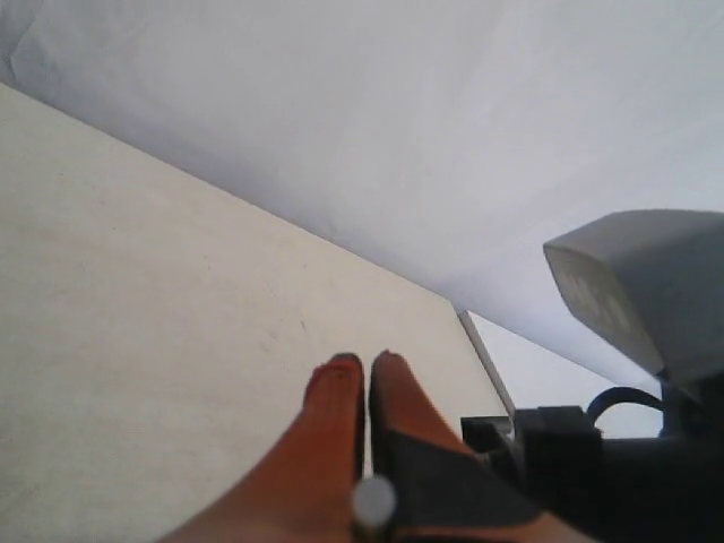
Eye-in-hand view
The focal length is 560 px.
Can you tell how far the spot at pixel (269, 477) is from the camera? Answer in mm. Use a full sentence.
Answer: The spot at pixel (269, 477) sits 72 millimetres from the camera.
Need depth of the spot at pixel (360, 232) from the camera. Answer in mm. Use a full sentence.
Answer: The spot at pixel (360, 232) is at a depth of 815 millimetres.
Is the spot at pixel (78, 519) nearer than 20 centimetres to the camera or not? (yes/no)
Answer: No
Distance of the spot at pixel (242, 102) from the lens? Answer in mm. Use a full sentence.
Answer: Measured from the camera, the spot at pixel (242, 102) is 626 millimetres away.
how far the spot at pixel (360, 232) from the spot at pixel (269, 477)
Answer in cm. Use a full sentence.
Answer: The 3D distance between the spot at pixel (360, 232) and the spot at pixel (269, 477) comes to 74.4 centimetres.
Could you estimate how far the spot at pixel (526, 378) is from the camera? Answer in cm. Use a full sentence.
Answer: The spot at pixel (526, 378) is at a depth of 96.7 centimetres.
